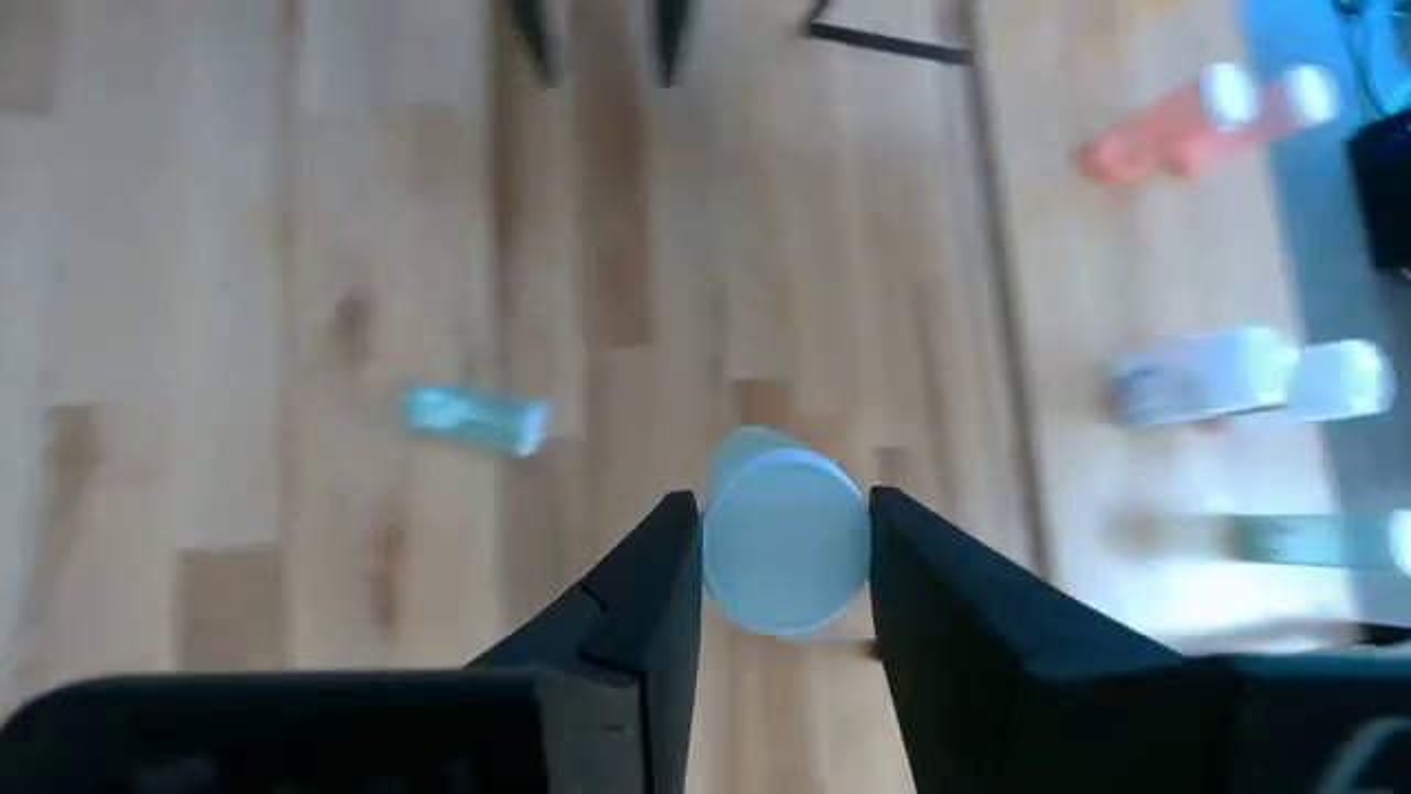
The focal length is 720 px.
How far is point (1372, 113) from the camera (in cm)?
223.2
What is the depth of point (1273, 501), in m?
0.347
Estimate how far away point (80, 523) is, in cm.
29.0
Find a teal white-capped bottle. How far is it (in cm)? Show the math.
Pixel: (477, 417)
Opposite edges: (404, 405), (545, 431)
Size in the image = sqrt((545 - 404)**2 + (431 - 405)**2) = 143 px
Actual size ~ 6.6 cm
Depth = focal length * actual size / size in the image = 720 * 6.6 / 143 = 33.2 cm
